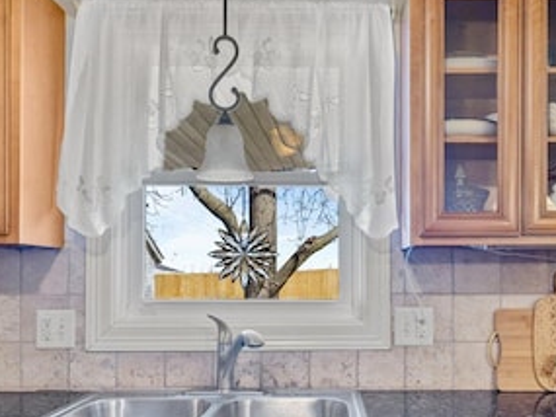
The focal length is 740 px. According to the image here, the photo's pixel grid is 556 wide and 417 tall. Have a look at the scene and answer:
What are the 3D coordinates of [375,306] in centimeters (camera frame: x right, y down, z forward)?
(31, 31, 230)

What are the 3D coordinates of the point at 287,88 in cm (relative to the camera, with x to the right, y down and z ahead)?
(3, -35, 222)

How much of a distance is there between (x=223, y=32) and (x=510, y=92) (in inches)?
33.1

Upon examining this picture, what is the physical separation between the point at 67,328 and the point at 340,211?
0.93 meters

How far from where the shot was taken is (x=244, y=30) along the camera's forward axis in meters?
2.27

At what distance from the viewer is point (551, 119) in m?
2.00

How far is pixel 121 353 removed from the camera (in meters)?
2.34

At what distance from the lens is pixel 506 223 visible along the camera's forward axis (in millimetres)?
1962

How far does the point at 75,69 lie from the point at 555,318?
1626mm

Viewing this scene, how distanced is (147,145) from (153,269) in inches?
16.4

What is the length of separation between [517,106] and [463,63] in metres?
0.19

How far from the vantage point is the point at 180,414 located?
87.1 inches

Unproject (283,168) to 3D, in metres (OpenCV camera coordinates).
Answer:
(0.02, -0.12, 2.37)

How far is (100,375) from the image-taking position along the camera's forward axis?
92.0 inches

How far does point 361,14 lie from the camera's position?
225 centimetres

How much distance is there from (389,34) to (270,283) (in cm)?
85

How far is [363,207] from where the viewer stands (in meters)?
2.16

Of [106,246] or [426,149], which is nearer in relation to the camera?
[426,149]

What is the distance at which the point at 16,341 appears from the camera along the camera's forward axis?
236 centimetres

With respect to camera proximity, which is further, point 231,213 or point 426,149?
point 231,213
